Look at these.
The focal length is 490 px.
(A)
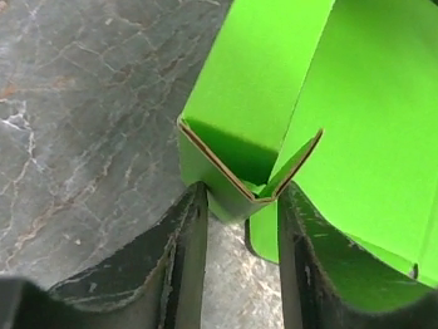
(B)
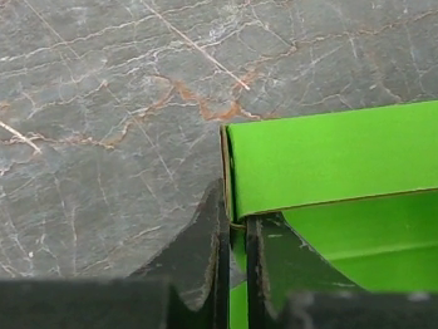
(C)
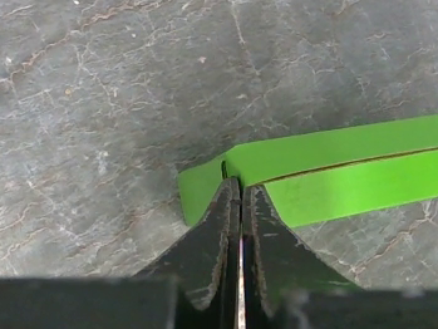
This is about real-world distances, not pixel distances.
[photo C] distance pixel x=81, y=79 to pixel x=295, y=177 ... 0.12 m
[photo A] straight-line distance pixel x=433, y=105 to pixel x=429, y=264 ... 0.07 m
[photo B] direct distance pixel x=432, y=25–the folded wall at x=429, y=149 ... 0.12 m
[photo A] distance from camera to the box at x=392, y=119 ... 0.21 m
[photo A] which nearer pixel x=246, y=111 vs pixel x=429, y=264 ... Pixel x=246, y=111
